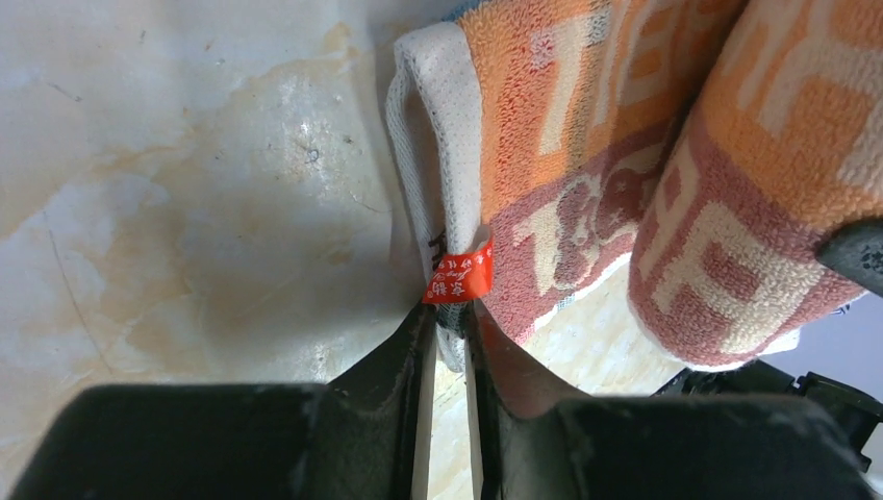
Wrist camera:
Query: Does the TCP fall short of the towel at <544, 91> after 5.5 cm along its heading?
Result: no
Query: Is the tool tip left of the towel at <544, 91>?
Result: yes
